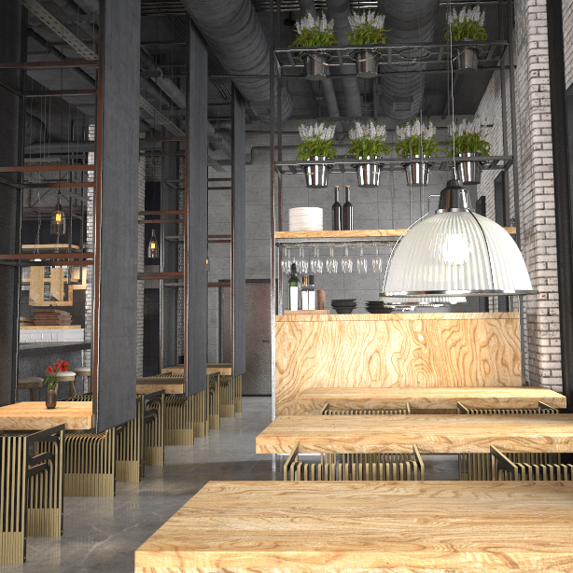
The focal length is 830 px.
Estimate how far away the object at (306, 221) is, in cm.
813.9
